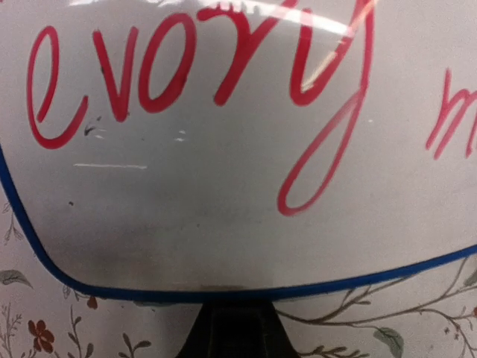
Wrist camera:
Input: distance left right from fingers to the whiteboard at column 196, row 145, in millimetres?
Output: Relative to the jaws, the side-to-side position of the whiteboard at column 196, row 145 is 14 mm left.
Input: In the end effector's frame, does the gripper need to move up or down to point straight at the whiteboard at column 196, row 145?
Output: In the gripper frame, the vertical direction toward the whiteboard at column 196, row 145 is up.
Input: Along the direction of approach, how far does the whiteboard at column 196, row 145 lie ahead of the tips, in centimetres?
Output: Depth-wise, along the approach, the whiteboard at column 196, row 145 lies in front of the fingers by 1.8 cm.
